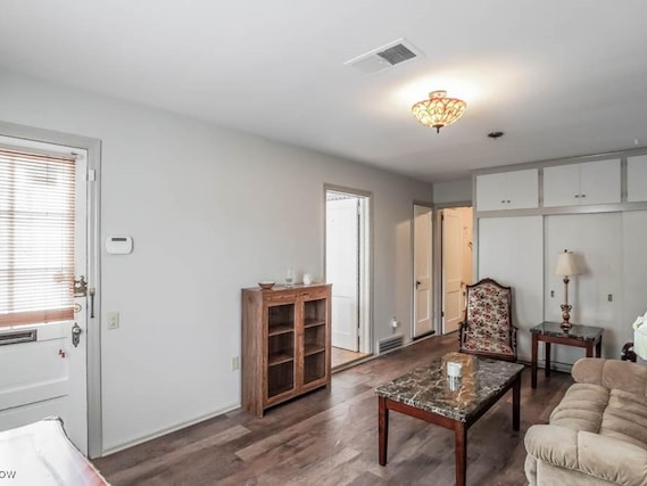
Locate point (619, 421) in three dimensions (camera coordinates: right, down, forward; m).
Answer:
(1.75, 1.06, 2.29)

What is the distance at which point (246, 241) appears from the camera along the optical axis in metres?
3.64

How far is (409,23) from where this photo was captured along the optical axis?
73.4 inches

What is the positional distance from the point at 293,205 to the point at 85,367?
236 cm

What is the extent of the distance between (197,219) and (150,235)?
423 mm

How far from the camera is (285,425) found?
3203 millimetres

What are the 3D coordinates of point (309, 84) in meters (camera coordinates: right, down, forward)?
(-0.09, -1.06, 2.55)

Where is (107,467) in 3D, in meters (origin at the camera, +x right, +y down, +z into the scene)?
(-1.47, 1.52, 2.56)

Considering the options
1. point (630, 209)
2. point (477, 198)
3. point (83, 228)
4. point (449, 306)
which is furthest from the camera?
point (449, 306)

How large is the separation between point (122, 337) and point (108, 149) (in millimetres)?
1382

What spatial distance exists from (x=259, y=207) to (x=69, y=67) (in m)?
1.87

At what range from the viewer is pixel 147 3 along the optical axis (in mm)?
1690

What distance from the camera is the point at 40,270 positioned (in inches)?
97.1

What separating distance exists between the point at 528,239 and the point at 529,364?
1568 millimetres

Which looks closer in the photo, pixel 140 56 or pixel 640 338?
pixel 640 338

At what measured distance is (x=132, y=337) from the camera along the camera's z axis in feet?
9.37

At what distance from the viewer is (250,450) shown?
2793 mm

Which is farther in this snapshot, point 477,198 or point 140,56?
point 477,198

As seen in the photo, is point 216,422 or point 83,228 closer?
point 83,228

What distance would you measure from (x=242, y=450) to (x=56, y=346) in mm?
1483

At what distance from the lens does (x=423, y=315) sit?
6296mm

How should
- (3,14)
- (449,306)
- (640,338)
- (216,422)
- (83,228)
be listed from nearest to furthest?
(640,338) → (3,14) → (83,228) → (216,422) → (449,306)

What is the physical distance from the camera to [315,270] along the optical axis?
4370 millimetres
